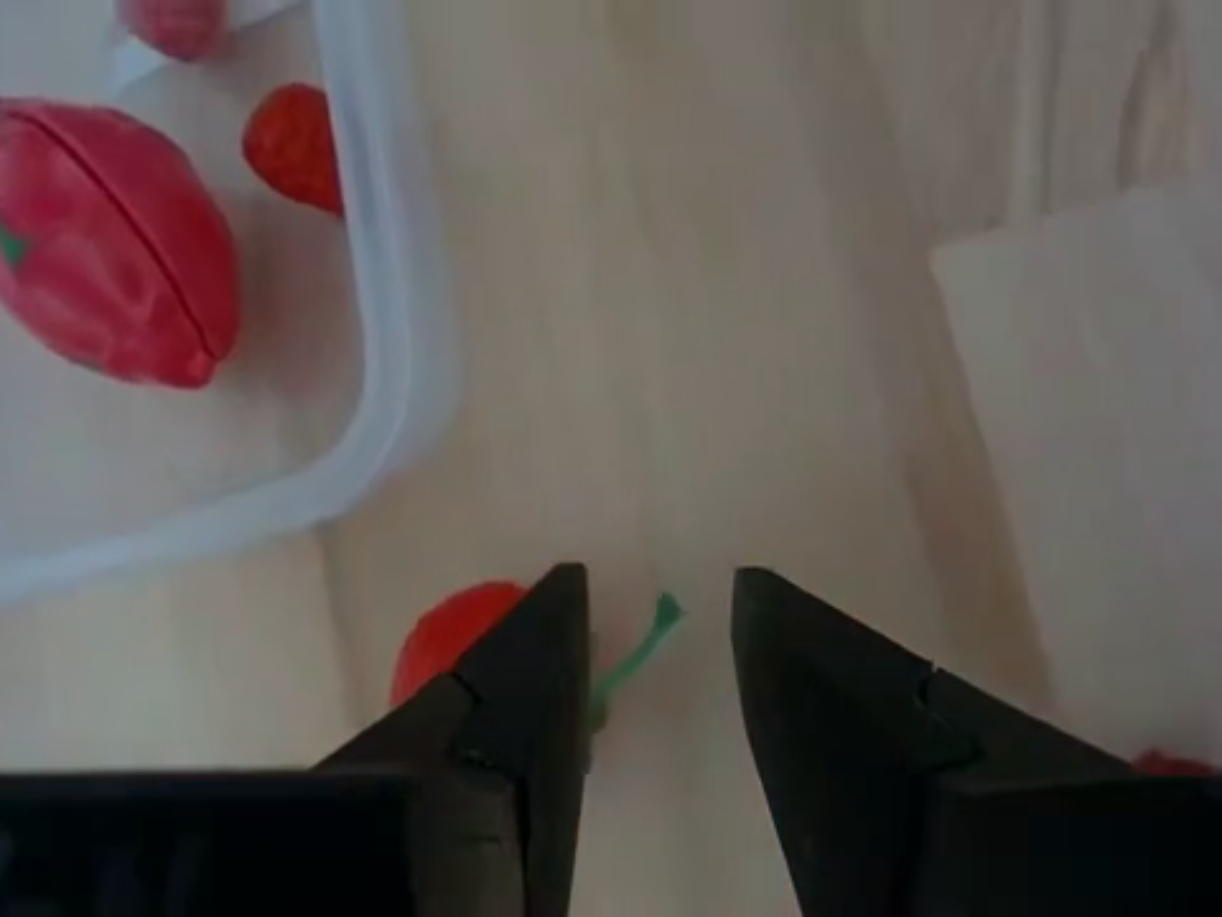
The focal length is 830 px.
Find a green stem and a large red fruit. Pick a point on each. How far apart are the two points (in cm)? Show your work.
Green stem: at (642, 653), depth ≈ 16.9 cm
Large red fruit: at (100, 235), depth ≈ 16.0 cm
Difference across the image ≈ 13.5 cm
Depth difference = 16.9 − 16.0 = 0.9 cm
Straight-line distance = √(difference across the image² + depth difference²) = √(13.5² + 0.9²) = 13.5 cm
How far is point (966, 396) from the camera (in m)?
0.154
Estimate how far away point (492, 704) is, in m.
0.068
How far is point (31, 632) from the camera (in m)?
0.218
